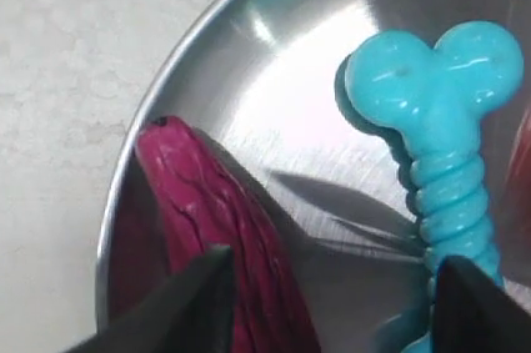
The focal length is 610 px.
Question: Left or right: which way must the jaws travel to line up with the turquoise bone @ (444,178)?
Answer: right

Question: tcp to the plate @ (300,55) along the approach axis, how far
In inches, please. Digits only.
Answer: 4.2

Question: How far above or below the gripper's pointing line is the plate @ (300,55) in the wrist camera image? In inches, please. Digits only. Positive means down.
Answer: -1.1

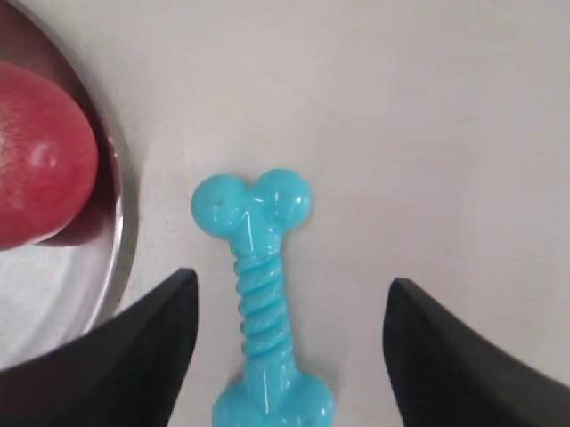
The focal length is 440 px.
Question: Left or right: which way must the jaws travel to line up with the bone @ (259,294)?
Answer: left

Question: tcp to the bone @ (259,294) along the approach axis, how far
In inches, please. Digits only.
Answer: 3.2

